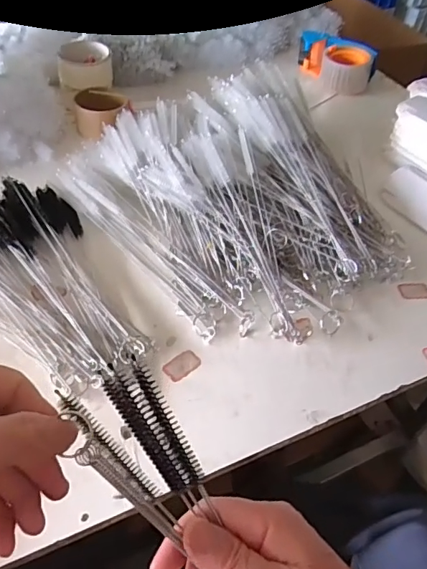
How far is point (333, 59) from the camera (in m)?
0.879
